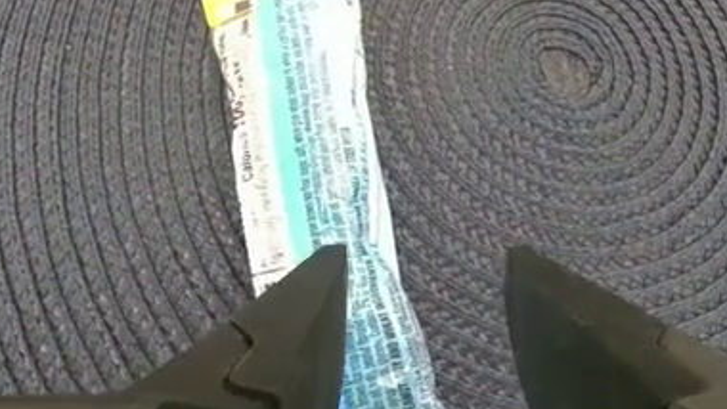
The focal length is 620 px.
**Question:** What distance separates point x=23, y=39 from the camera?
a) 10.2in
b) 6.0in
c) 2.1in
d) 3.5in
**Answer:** b

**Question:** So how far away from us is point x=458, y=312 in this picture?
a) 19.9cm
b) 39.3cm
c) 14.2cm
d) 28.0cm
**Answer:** c

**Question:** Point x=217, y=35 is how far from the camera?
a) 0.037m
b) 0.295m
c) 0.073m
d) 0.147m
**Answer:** d

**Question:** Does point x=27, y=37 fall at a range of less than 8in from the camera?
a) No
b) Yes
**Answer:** b

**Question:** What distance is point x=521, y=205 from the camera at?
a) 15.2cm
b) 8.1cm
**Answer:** a

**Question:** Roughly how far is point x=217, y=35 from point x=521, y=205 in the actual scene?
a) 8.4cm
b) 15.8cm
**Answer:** a

